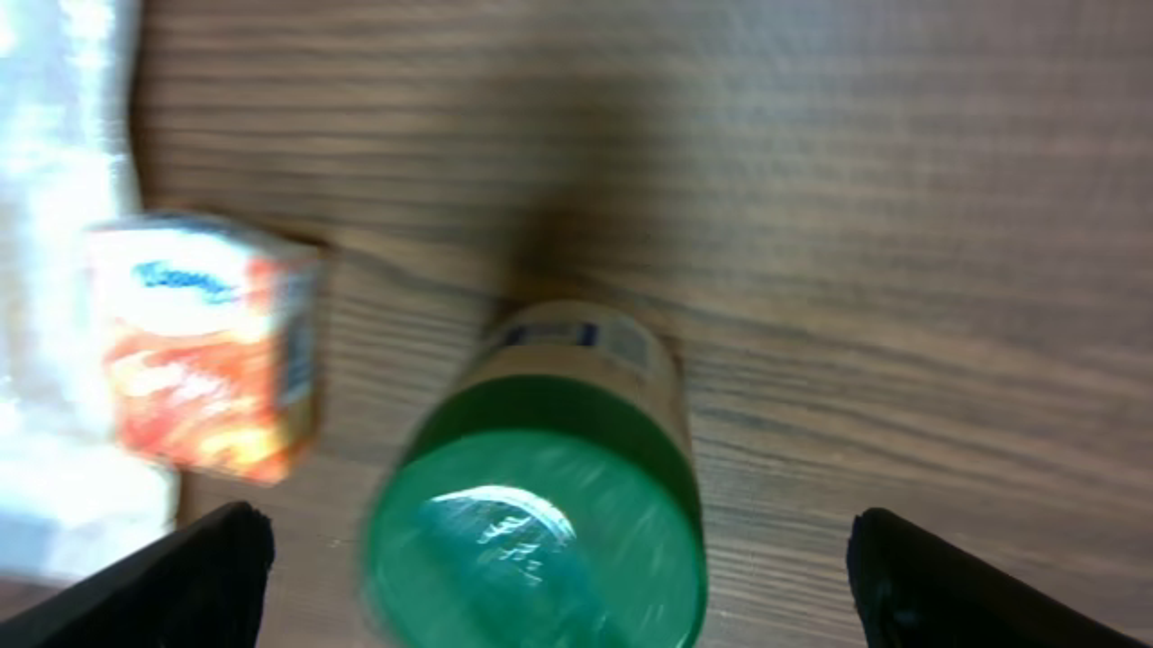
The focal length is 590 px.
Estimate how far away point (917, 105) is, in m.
0.151
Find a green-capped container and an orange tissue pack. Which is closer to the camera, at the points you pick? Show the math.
Green-capped container: pixel (534, 546), depth ≈ 9.9 cm
Orange tissue pack: pixel (202, 281), depth ≈ 15.4 cm
Compare the depths: 9.9 < 15.4
Closer to the camera: green-capped container
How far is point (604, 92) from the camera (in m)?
0.158
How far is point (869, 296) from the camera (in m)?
0.167
